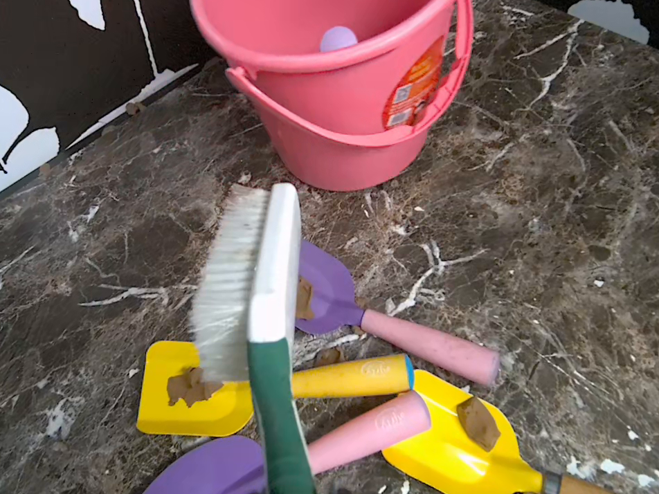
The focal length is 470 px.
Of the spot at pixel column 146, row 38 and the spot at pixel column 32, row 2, the spot at pixel column 146, row 38 is lower.
